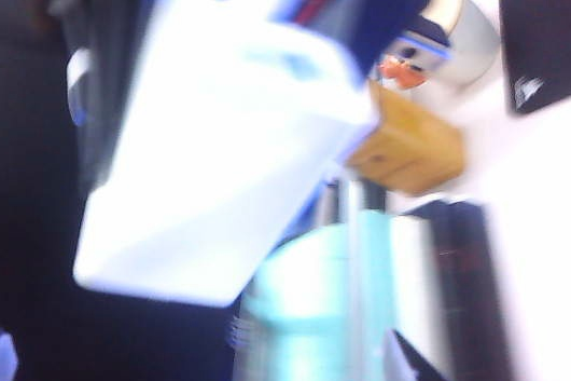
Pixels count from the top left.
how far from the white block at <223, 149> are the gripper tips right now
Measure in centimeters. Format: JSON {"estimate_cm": 3.6}
